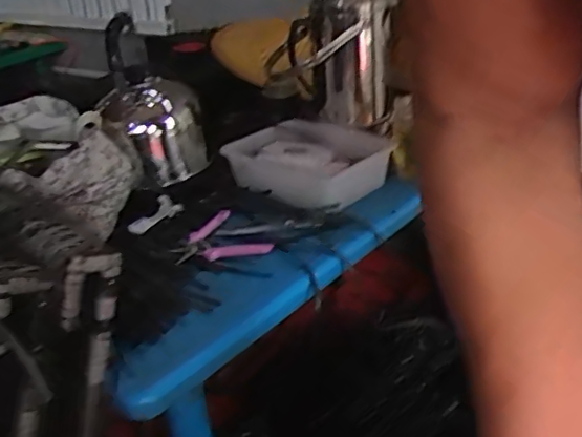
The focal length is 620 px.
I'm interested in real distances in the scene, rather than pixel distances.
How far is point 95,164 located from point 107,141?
5.4 centimetres

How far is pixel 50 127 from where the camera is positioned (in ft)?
3.69

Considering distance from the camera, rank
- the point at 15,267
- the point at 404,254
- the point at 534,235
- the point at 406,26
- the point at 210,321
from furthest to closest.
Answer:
the point at 404,254 > the point at 406,26 > the point at 210,321 > the point at 15,267 > the point at 534,235

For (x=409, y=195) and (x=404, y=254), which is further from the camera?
(x=404, y=254)

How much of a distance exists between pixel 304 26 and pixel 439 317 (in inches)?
26.74

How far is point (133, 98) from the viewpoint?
1.09m

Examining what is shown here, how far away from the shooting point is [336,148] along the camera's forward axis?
1.23 meters

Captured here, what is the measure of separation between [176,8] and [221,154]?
56.99 inches

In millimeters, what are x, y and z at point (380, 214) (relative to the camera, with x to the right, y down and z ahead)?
(144, -6, 1005)

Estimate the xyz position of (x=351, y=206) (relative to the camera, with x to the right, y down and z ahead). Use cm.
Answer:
(10.2, -2.0, 104.4)

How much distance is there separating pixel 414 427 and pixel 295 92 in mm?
701

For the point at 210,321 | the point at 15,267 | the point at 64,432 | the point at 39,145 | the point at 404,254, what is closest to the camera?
the point at 15,267

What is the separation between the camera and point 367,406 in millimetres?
1282

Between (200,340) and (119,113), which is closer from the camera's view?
(200,340)

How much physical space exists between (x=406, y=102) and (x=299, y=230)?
323 millimetres

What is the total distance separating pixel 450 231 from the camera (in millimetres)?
308

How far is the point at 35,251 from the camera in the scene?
26.90 inches

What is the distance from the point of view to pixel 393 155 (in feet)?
3.62

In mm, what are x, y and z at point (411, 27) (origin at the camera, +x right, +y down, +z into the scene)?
(233, -369, 1209)

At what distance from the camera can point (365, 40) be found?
3.739 ft

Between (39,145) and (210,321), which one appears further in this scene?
(39,145)

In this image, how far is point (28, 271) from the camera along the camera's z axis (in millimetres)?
640

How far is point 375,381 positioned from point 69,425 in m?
0.75
